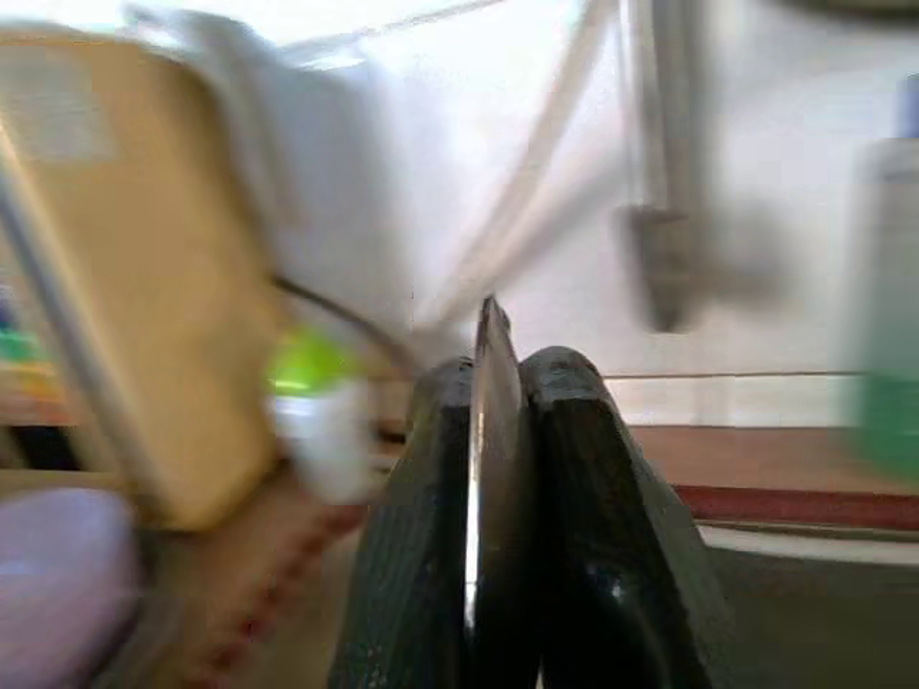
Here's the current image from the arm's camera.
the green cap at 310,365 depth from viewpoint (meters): 0.339
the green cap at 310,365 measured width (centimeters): 4.6
